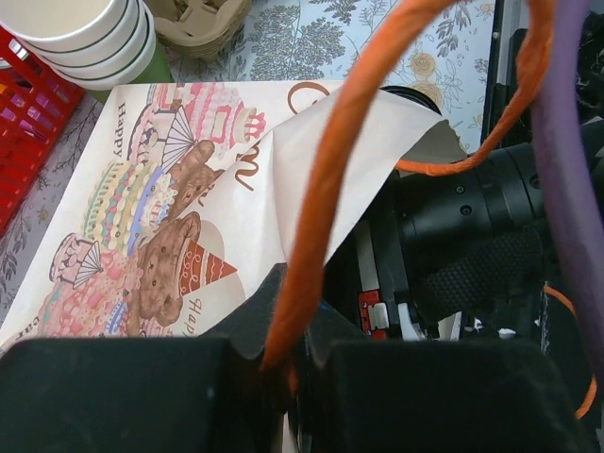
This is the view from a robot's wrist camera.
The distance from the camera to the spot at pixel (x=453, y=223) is 13.9 centimetres.
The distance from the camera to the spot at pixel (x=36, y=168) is 37.0 centimetres.
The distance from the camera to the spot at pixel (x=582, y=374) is 33.4 centimetres.
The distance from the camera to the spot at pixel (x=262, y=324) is 8.6 centimetres.
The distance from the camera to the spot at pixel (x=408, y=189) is 15.2 centimetres.
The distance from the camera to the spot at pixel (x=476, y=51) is 40.3 centimetres.
